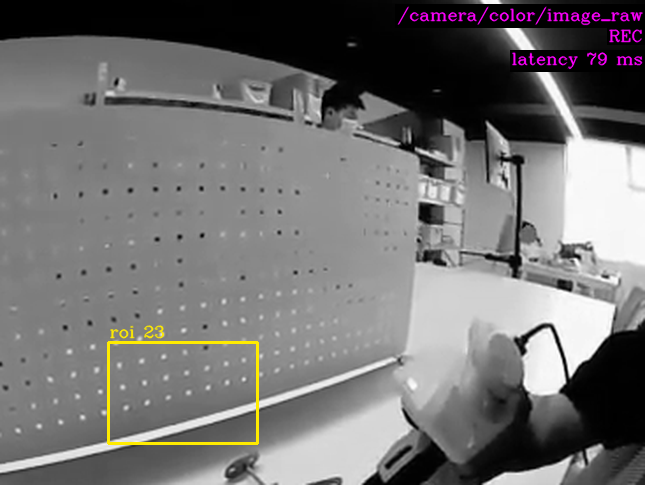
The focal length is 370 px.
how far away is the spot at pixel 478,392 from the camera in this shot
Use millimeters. 175 mm.
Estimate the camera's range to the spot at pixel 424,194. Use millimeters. 4269 mm.
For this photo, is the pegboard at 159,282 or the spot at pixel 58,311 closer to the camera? The spot at pixel 58,311.
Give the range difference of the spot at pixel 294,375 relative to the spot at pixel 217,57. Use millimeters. -2516 mm.
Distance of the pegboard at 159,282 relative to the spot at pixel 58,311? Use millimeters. 110 mm.
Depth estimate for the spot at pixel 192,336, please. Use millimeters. 386 mm.
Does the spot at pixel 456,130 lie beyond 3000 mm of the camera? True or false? True.
